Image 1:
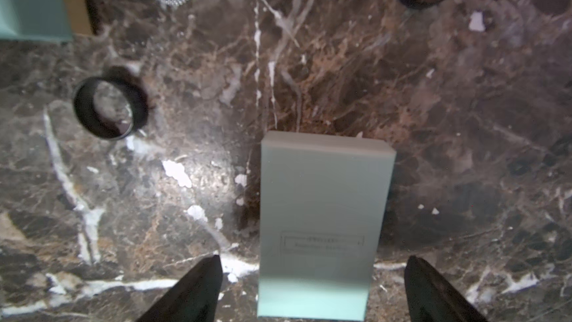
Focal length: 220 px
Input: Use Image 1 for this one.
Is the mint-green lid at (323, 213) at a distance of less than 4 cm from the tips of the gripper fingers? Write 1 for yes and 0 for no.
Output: 1
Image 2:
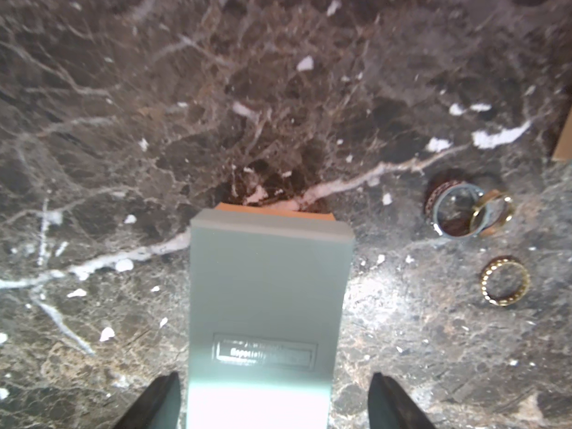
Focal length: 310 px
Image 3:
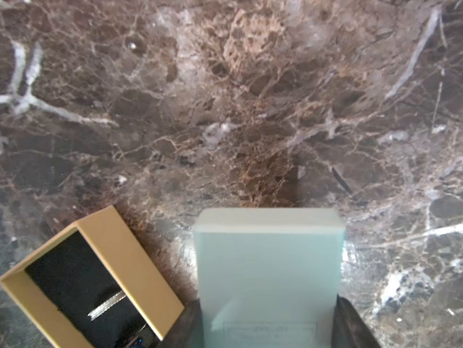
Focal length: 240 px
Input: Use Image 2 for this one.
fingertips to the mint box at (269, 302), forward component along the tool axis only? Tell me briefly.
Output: That'd be 1.3 cm.
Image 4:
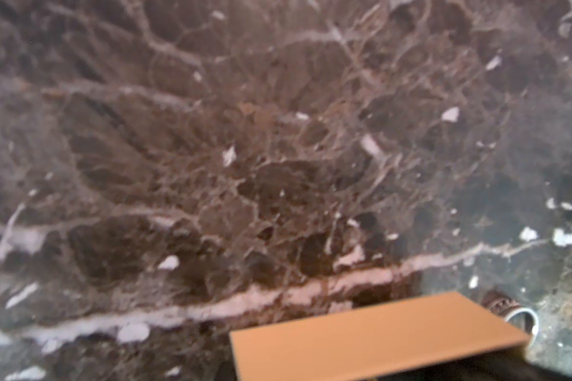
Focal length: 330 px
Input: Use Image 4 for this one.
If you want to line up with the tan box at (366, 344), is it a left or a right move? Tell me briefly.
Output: Right, I think.
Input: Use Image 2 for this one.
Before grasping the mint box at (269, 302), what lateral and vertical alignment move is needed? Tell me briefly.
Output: Adjust 0.2 cm left and 1.9 cm up.
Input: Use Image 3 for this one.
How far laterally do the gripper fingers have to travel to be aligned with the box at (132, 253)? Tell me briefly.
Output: Something like 6.9 cm left.
